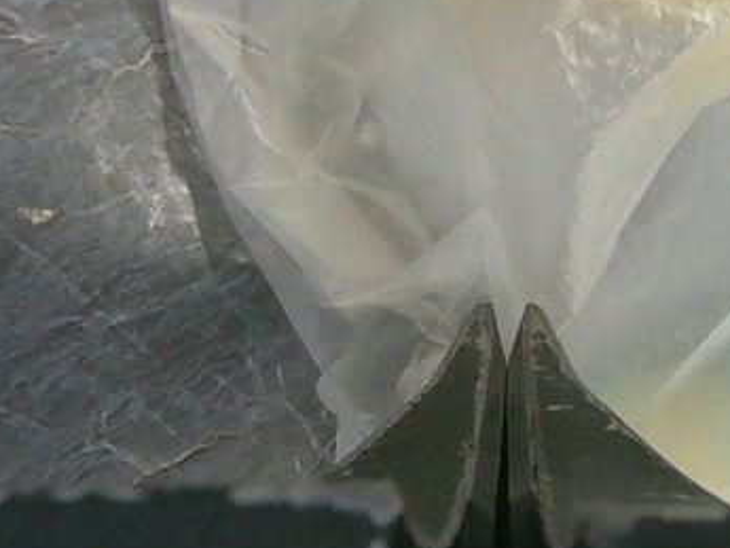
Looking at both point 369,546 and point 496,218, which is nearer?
point 369,546

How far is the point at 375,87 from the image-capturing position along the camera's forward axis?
14.1 centimetres

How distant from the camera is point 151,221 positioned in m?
0.128

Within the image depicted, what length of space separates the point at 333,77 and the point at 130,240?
1.47 inches

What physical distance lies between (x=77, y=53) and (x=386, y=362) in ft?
0.209

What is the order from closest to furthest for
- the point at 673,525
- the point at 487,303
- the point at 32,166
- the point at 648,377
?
the point at 673,525 → the point at 32,166 → the point at 487,303 → the point at 648,377

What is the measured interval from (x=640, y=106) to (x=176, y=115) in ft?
0.262

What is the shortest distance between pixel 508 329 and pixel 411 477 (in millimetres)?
74

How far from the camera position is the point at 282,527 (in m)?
0.034

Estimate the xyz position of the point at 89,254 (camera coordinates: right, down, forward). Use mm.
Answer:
(-35, -3, 126)

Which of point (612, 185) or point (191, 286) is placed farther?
point (612, 185)

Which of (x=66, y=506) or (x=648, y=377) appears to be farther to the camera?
(x=648, y=377)

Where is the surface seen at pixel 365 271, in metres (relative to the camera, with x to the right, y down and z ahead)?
(0.001, 0.000, 0.145)

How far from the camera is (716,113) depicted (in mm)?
163

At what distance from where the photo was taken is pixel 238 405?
140 mm

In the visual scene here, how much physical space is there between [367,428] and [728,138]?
0.086 meters

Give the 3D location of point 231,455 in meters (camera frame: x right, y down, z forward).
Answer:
(-0.019, 0.026, 0.141)

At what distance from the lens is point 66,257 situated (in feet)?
0.407

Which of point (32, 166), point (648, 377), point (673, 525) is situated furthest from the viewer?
point (648, 377)

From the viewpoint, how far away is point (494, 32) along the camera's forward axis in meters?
0.147

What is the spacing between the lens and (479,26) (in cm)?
14.6

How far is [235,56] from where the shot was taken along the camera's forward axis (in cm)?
13.0

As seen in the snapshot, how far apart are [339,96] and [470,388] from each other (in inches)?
2.13
